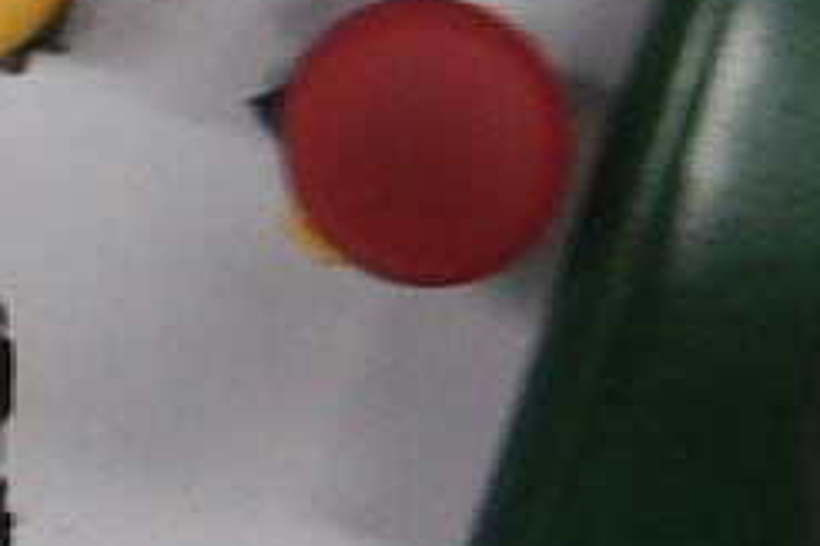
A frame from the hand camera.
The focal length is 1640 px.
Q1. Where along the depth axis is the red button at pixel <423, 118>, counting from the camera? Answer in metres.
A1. 0.21 metres.

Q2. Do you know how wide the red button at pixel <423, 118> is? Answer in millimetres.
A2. 38 millimetres.

